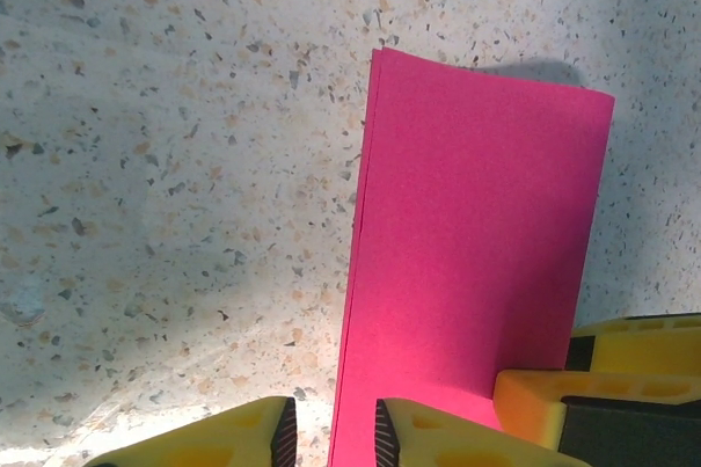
Prompt: Side of the pink paper sheet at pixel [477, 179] with respect to the end effector: left or right? Reply in plain English.
Response: The pink paper sheet? right.

Prompt: What's the vertical misalignment between the gripper heading and the pink paper sheet, seen in the wrist cam? Roughly is fine. Reply in plain English.
Response: The pink paper sheet is 3 cm up.

Prompt: gripper pushed 20 cm where it points... still short of the pink paper sheet? (Y/N)
Response: N.

